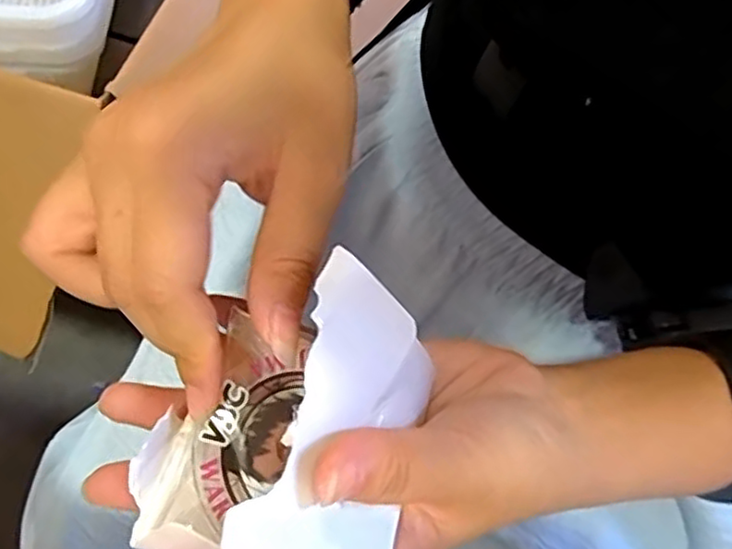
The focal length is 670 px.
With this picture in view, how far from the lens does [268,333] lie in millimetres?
174

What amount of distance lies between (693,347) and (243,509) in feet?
0.63

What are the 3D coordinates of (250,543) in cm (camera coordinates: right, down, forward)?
(-2.5, 5.7, 14.0)

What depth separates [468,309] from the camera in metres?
0.35

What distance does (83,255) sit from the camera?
7.44 inches

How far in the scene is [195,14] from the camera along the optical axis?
512 mm

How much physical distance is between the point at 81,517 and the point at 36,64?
403mm

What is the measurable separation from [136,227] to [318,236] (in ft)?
0.16

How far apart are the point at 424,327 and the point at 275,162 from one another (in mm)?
197

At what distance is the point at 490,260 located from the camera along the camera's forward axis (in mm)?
344

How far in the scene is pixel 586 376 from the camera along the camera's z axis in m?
0.24

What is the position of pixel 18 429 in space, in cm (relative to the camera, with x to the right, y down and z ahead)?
(-49.6, 22.2, 91.5)

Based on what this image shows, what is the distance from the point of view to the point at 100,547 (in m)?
0.40

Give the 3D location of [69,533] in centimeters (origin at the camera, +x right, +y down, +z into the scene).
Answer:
(-19.3, 17.0, 42.0)

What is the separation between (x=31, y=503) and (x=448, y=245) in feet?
1.23

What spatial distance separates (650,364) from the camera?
0.25m

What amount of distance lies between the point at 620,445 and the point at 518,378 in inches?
1.53

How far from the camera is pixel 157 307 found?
0.17 meters
